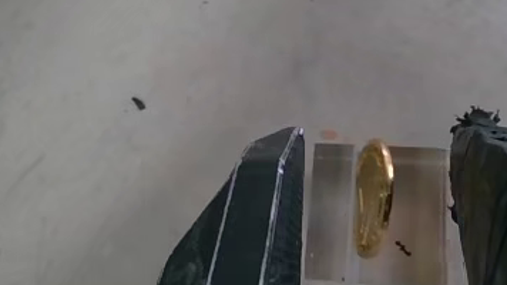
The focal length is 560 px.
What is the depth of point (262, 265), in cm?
6.4
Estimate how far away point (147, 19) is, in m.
0.156
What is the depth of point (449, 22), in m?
0.148
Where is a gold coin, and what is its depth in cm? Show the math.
Position in the image: (373, 167)
Endpoints: (371, 256), (376, 140)
Span in pixels = sqrt((376 - 371)^2 + (256 - 140)^2) = 116 px
Physical span: about 2.5 cm
Distance from the camera = focal length * physical span / span in pixels = 560 * 2.5 / 116 = 12.1 cm
